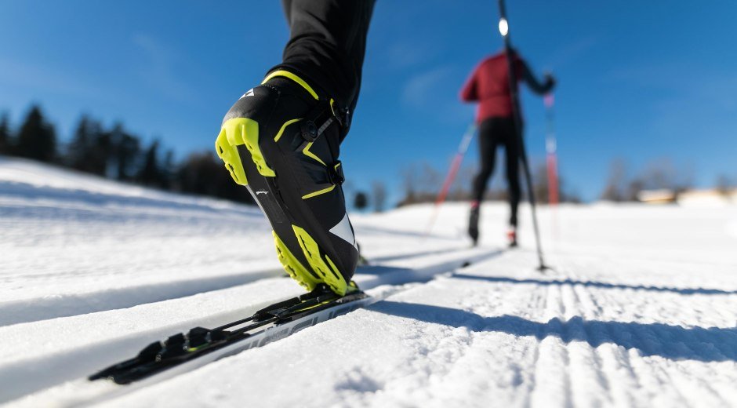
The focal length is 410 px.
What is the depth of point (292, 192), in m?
1.160
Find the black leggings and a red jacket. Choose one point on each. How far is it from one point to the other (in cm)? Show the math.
Black leggings: pixel (488, 157), depth ≈ 301.3 cm
Red jacket: pixel (491, 87), depth ≈ 307.3 cm
Gap in the image plane ≈ 53.4 cm
Depth gap = 307.3 - 301.3 = 6.0 cm
Total distance = √(gap in the image plane² + depth gap²) = √(53.4² + 6.0²) = 53.7 cm
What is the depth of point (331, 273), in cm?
123.1
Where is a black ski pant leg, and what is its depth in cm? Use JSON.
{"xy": [512, 168], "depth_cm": 308.3}
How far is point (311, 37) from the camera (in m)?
1.281
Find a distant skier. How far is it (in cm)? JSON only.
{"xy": [498, 129], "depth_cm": 299.5}
